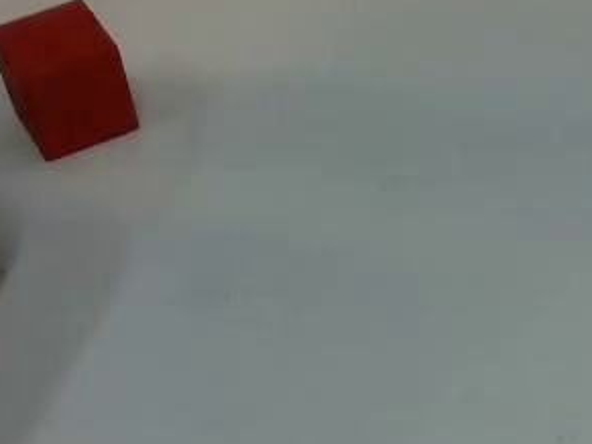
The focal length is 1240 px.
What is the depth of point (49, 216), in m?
0.583
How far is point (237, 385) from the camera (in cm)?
51.1
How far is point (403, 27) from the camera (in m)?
0.674
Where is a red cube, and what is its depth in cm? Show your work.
Location: (62, 78)
Edge pixels: (42, 11), (90, 147)
Size in the image = √((90 - 42)² + (147 - 11)²) = 144 px
Real size ≈ 6.7 cm
Distance from the camera = focal length × real size / size in the image = 1240 × 6.7 / 144 = 57.7 cm
